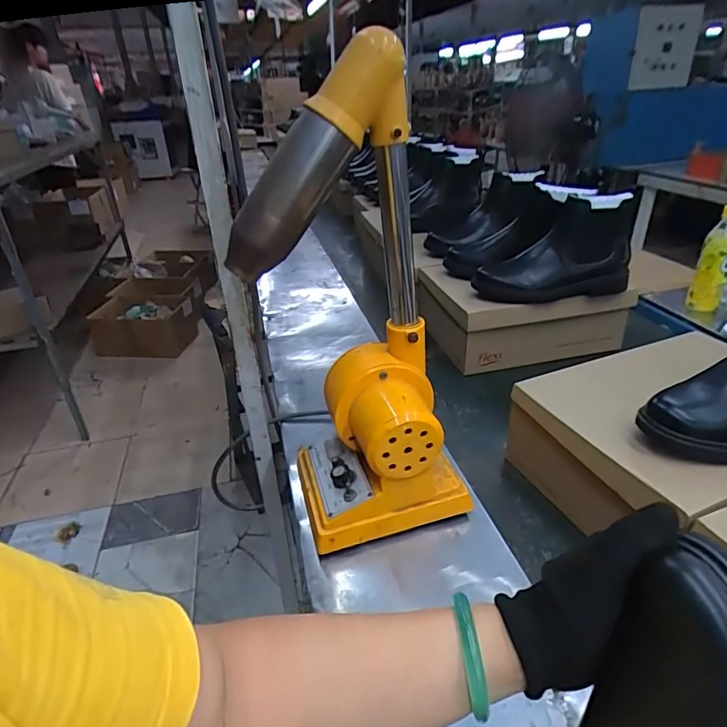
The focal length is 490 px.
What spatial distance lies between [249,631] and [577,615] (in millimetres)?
199

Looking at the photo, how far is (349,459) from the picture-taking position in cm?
61.5

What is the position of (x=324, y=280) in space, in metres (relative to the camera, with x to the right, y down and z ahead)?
(-0.107, -0.227, 1.330)

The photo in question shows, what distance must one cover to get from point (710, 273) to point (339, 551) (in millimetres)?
955

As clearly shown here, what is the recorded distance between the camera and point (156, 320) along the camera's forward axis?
105.70 inches

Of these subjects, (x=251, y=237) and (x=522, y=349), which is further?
(x=522, y=349)

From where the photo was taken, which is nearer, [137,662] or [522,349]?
[137,662]

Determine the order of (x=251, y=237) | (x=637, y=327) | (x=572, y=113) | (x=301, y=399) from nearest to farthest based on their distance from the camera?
(x=251, y=237) → (x=301, y=399) → (x=637, y=327) → (x=572, y=113)

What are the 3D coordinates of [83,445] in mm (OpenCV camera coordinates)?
(-1187, 345, 2069)

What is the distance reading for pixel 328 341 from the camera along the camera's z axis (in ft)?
3.415

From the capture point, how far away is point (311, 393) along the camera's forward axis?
2.770ft

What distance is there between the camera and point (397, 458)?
20.79 inches

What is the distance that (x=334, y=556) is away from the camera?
0.573 meters

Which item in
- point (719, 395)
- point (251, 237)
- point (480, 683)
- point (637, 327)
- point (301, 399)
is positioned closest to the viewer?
point (480, 683)

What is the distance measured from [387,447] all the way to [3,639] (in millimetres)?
376

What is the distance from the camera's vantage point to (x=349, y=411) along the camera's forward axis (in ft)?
1.881

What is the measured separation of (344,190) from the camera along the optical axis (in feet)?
6.291

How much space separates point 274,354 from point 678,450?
722mm

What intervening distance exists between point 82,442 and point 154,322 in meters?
0.824

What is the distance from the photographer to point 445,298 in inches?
38.57

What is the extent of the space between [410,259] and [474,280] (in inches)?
15.18

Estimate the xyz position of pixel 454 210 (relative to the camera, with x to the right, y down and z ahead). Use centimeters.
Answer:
(23.6, -39.7, 127.1)

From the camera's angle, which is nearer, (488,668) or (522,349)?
(488,668)
